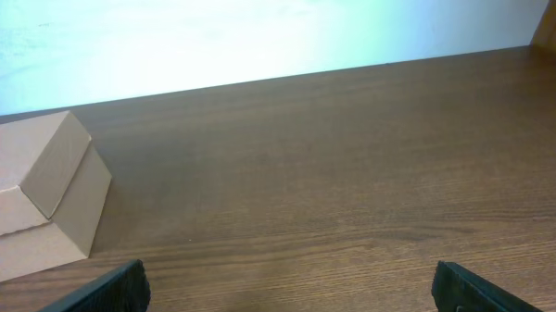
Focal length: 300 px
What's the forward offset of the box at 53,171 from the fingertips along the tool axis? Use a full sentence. The remaining forward travel before the fingers are even with the box at 53,171 is 0.177 metres.
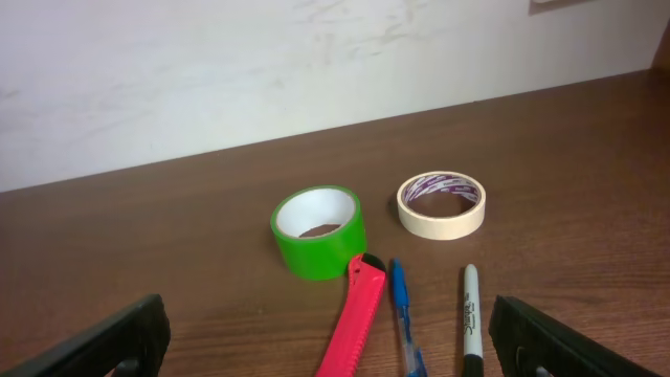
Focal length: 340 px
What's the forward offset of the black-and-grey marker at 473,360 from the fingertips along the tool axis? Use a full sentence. The remaining forward travel before the fingers are even with the black-and-grey marker at 473,360 is 0.088 metres.
